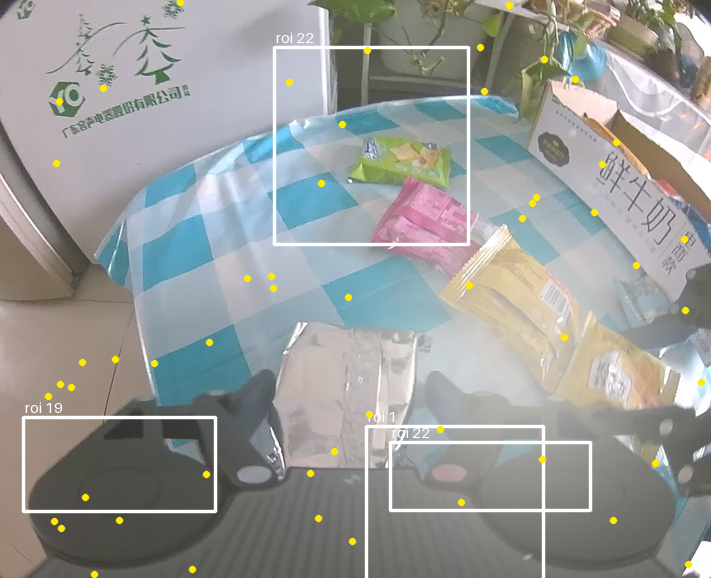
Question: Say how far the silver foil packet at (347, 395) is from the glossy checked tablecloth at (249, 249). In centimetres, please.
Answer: 13 cm

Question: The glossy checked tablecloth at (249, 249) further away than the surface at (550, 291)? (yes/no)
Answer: yes

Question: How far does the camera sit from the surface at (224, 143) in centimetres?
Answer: 35 cm

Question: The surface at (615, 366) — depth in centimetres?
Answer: 13 cm

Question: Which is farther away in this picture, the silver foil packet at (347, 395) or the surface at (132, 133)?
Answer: the surface at (132, 133)

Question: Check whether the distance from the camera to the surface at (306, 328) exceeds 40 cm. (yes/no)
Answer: no

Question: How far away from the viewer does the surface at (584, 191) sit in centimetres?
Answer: 24 cm

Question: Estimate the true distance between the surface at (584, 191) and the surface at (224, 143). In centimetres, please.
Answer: 40 cm

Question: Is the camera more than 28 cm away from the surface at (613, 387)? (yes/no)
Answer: no

